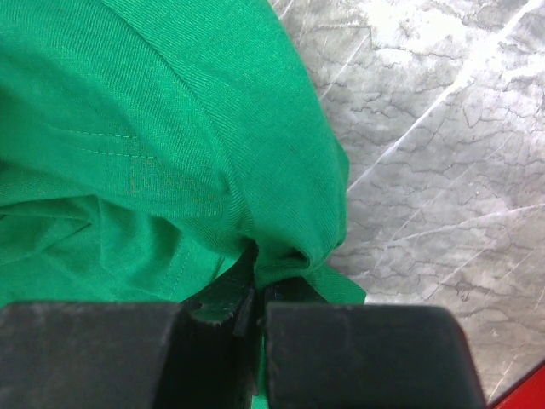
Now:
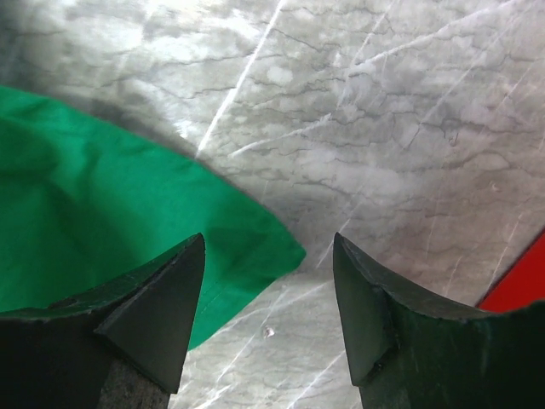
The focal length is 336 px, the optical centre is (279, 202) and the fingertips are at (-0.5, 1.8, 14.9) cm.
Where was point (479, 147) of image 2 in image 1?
[484, 304]
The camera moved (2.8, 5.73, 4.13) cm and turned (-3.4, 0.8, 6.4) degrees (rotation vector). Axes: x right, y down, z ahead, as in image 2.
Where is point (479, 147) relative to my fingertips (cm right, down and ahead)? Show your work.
Match in image 1: (484, 304)
Lens distortion: small
Without the rotation = (484, 304) rotated by (3.4, -0.8, -6.4) degrees = (484, 259)
Disparity in y = 259 - 147 = 112 px
Pixels from centre = 259 - 202 = 57 px
Depth = (focal length · move down - pixels from centre · move ahead) / disparity = (336 · 5.73 - 57 · 4.13) / 112 = (1925.28 - 235.41) / 112 = 1689.87 / 112 = 15.1 cm
Right of the camera = (x - centre x) · depth / focal length = (479 - 279) · 15.1 / 336 = 9.0 cm
Down from the camera = (y - centre y) · depth / focal length = (147 - 202) · 15.1 / 336 = -2.5 cm
Offset = (right, down, depth) - fingertips = (9.0, -2.5, 15.1) - (-0.5, 1.8, 14.9) = (9.5, -4.3, 0.2) cm
Is that point where the fingertips would close? no
